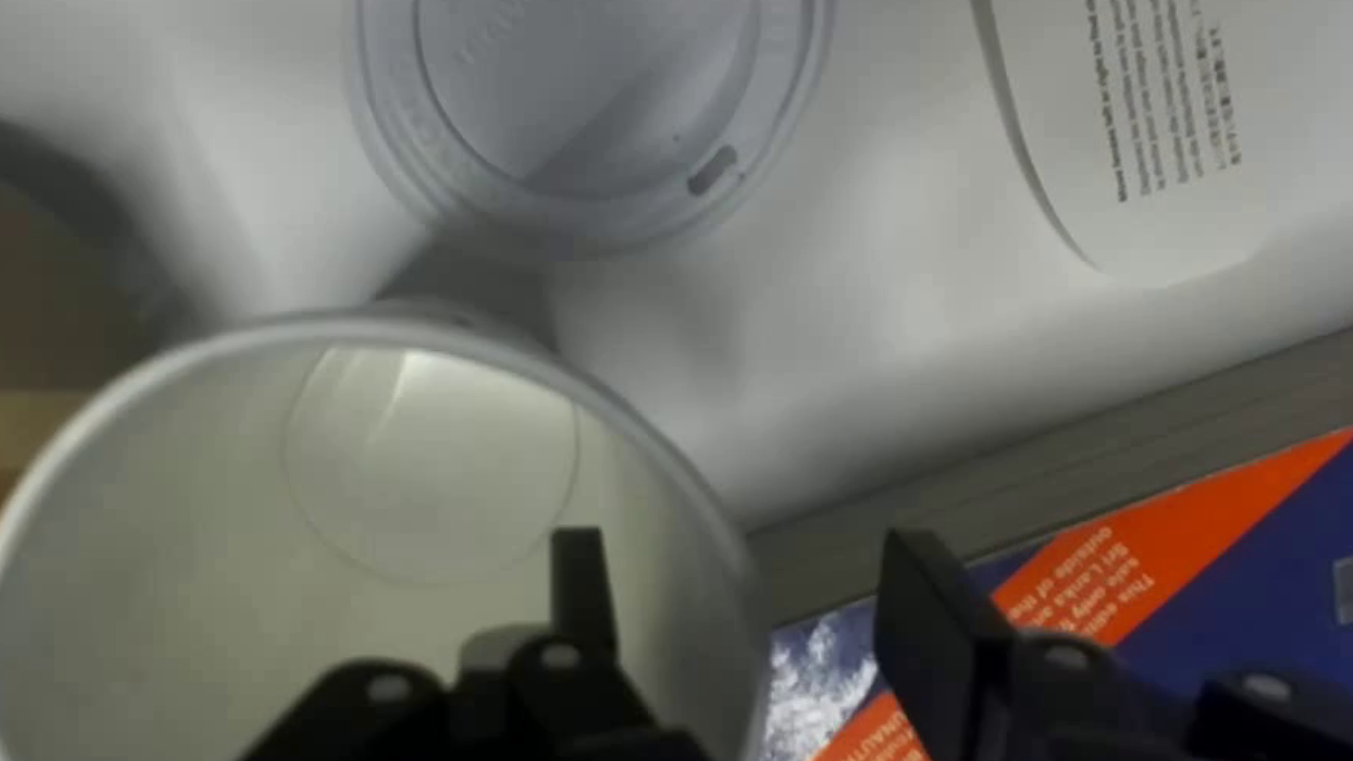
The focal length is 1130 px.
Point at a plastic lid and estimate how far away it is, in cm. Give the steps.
Location: (585, 71)
Edge pixels: (354, 85), (809, 85)
Span in pixels = 809 - 354 = 455 px
Real span ≈ 8.7 cm
Depth = focal length · real span / span in pixels = 1130 · 8.7 / 455 = 21.6 cm
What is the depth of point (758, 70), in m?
0.210
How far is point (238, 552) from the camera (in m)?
0.210
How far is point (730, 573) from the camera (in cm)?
15.3
